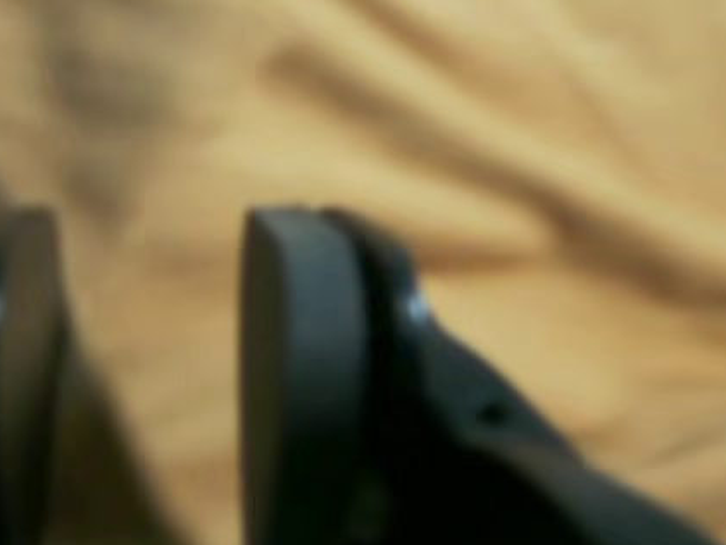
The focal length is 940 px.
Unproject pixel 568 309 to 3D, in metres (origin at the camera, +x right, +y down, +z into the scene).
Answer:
(0.051, 0.010, 0.261)

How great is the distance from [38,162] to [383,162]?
0.088 meters

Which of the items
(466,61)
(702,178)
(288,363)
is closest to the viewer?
(288,363)

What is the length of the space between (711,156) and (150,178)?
0.746 feet

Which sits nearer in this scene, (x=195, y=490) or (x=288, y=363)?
(x=288, y=363)

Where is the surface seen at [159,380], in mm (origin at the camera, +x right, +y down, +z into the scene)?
(-35, 18, 157)

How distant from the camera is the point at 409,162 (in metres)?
0.212

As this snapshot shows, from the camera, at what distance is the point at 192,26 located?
15.1cm

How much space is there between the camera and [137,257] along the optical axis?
0.155 meters

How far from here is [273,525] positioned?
96mm

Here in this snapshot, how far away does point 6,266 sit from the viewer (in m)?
0.091

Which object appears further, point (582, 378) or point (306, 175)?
point (582, 378)

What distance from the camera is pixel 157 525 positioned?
0.150 meters

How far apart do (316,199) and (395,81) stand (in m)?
0.035

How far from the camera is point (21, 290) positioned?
0.314 feet

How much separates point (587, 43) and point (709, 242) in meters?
0.074

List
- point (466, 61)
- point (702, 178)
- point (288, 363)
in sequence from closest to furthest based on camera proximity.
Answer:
point (288, 363) < point (466, 61) < point (702, 178)

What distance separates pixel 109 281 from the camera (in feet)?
0.494

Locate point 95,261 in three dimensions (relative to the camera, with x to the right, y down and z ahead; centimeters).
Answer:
(-4.3, -0.2, 14.7)

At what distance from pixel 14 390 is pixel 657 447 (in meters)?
0.221

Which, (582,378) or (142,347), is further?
(582,378)

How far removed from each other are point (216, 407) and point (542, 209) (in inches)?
4.46

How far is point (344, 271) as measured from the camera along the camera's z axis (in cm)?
9.7
